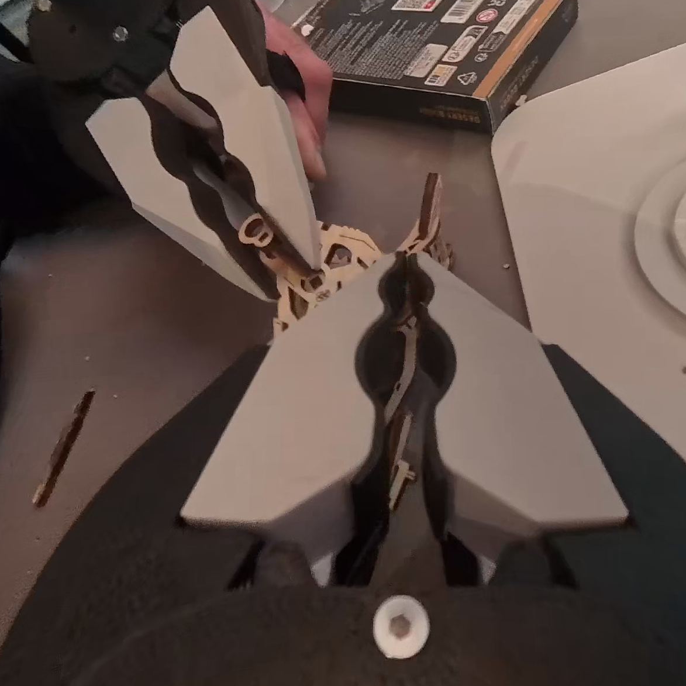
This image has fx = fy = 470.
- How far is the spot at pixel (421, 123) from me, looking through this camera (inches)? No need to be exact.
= 10
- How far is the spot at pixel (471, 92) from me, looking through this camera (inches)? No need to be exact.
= 8
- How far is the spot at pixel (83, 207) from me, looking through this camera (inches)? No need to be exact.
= 15
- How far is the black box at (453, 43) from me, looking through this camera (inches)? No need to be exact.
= 9
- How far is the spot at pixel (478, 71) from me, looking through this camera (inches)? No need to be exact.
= 8
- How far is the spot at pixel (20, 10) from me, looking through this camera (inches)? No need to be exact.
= 138
